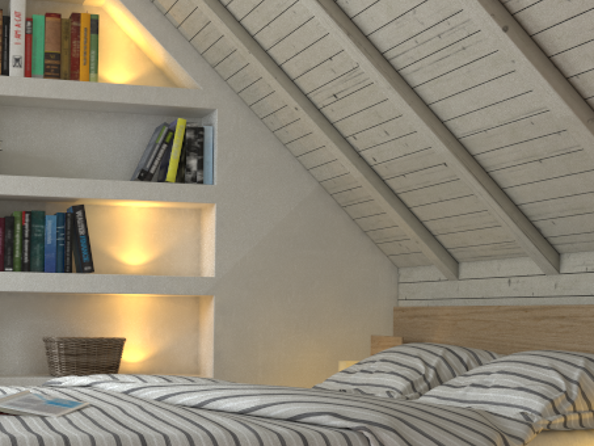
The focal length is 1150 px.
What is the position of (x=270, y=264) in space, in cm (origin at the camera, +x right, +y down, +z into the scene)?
(-9, 15, 407)

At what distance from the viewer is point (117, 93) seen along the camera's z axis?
3.94 metres

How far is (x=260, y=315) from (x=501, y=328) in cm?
104

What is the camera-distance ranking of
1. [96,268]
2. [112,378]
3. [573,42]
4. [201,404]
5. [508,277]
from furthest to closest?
[96,268]
[508,277]
[112,378]
[201,404]
[573,42]

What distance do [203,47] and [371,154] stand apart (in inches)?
29.9

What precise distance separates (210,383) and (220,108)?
5.14 feet

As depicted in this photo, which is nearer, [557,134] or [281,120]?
[557,134]

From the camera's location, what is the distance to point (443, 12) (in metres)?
2.71

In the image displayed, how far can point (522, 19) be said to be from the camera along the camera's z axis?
251 centimetres

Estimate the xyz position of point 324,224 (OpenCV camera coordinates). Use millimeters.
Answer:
(96, 9, 4151)

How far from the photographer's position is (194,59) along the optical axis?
13.2 feet

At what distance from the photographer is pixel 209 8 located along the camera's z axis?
3569 millimetres

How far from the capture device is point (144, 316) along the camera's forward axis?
412 centimetres

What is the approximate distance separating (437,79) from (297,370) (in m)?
1.46

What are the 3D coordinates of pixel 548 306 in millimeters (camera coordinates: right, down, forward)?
(655, 219, 3052)

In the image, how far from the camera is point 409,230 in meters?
3.75

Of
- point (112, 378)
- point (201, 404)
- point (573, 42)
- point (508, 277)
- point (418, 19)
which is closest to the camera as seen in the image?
point (573, 42)

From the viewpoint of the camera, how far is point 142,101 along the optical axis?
3966 mm

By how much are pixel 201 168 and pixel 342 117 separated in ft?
2.25

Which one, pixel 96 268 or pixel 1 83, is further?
pixel 96 268

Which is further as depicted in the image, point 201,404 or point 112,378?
point 112,378

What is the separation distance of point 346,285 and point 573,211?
52.0 inches

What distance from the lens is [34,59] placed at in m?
3.91
